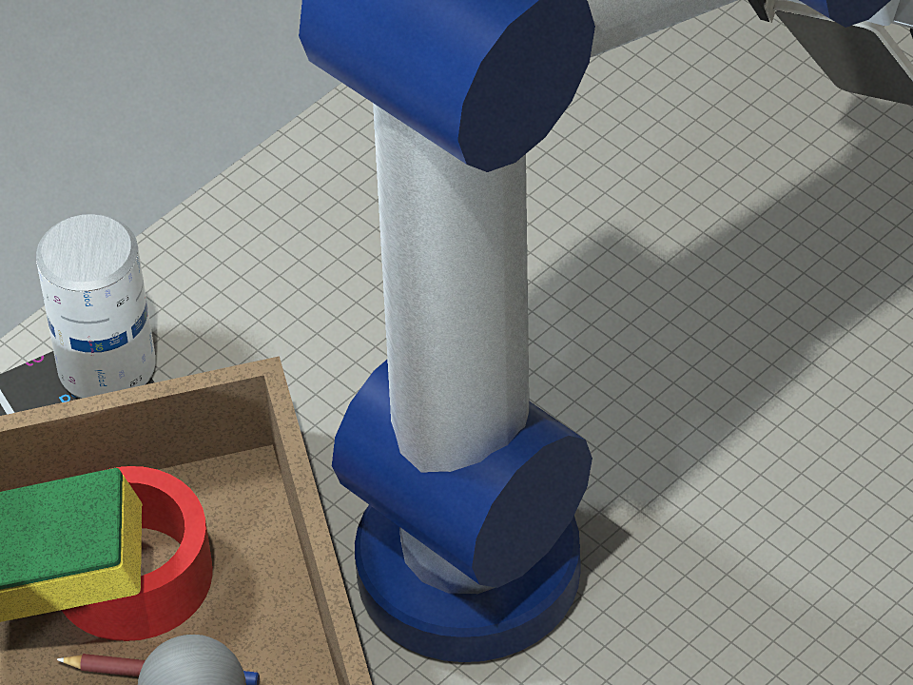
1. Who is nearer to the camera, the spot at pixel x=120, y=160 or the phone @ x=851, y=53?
The phone @ x=851, y=53.
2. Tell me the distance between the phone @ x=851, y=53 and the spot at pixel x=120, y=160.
5.1 ft.
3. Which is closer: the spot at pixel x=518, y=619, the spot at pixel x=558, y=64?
The spot at pixel x=558, y=64.
